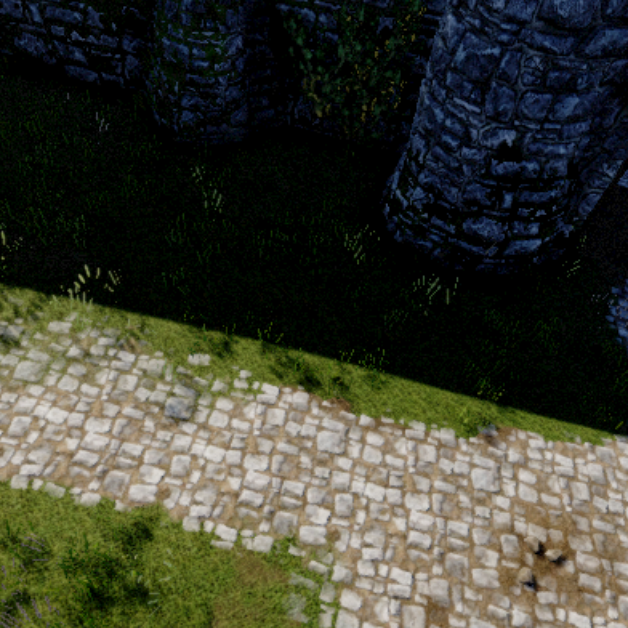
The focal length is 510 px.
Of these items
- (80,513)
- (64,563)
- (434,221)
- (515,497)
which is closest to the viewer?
(64,563)

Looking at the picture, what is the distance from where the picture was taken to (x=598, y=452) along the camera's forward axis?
944 centimetres

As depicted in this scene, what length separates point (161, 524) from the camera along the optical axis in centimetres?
744

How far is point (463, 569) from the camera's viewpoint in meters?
7.57

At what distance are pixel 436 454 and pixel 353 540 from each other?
2.26 m

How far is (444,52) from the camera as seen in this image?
420 inches

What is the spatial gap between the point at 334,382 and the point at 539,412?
4.11m

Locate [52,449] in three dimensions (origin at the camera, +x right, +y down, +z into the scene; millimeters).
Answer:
(-4287, 2253, 8063)

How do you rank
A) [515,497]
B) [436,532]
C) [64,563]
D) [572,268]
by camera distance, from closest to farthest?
[64,563]
[436,532]
[515,497]
[572,268]

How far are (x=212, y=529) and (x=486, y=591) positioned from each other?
4324 mm

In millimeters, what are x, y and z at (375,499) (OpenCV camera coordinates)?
(1018, 3117, 8177)

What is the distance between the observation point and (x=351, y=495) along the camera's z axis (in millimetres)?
8156

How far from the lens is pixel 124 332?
9903mm

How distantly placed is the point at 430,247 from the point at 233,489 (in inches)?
297

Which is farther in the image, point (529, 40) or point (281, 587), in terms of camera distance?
point (529, 40)

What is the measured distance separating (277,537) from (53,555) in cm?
328

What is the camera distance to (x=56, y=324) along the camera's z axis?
32.3 feet

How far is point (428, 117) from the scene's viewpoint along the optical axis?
11.4 metres

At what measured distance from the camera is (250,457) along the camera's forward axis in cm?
840

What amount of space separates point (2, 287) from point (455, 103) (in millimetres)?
9621

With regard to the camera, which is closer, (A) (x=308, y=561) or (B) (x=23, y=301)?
(A) (x=308, y=561)

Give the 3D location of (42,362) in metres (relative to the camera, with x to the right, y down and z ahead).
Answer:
(-4.96, 0.95, 9.22)
